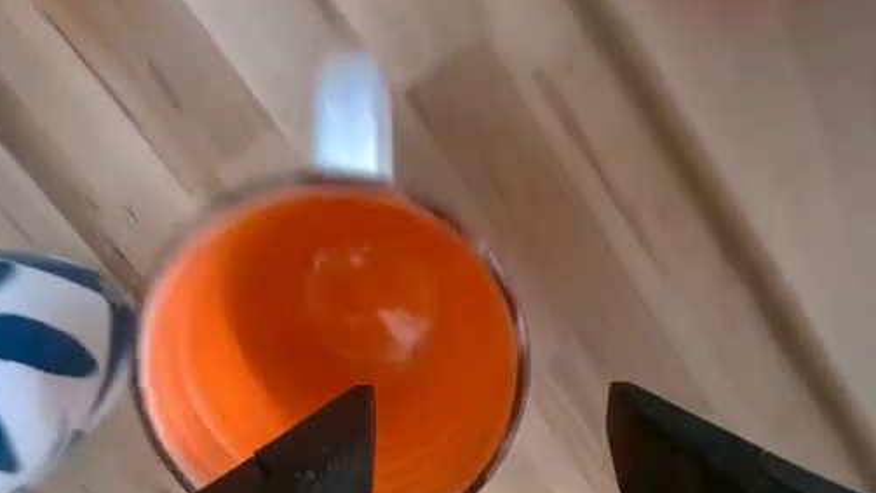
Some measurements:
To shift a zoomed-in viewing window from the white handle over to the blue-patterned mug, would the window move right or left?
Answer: left
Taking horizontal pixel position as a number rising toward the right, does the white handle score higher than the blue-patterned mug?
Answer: yes
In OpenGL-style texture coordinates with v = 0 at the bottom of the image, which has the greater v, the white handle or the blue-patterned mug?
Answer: the white handle
